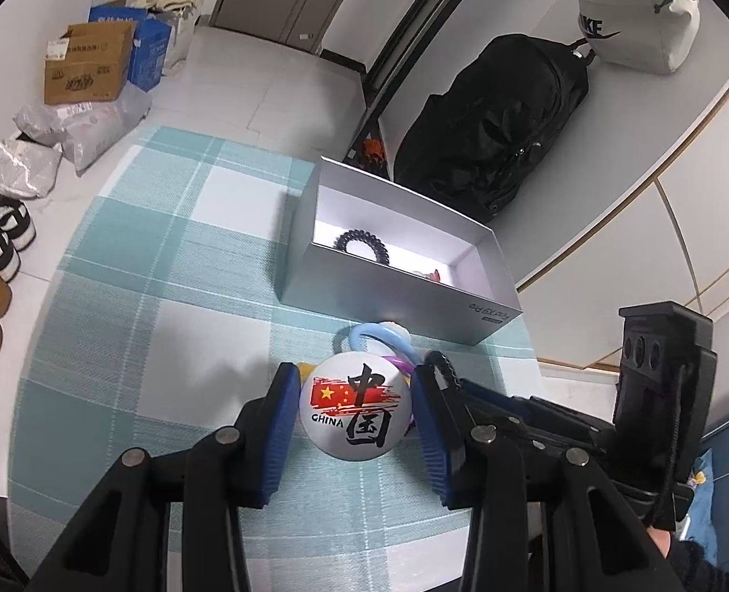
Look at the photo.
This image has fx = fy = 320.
Question: Report the point-to-point distance between the point at (532,291) and the point at (368,334). (Unit: millimetres)
Answer: 464 millimeters.

Question: Where along the depth axis is the point at (164,510), counting from the camera in millimetres?
Answer: 59 millimeters.

Question: The point at (532,291) nearer to the lens than the point at (296,523)? Yes or no?
Answer: No.

Question: How far away does the point at (453,417) sit from the point where this was shot in millimetres?
Answer: 87 millimeters.

Question: Estimate how far from the lens the point at (416,153) is. (Unit: millimetres)
Answer: 602 millimeters.

Question: quick q: the point at (368,334) under 520 millimeters from the cam? Yes or no?
Answer: Yes.

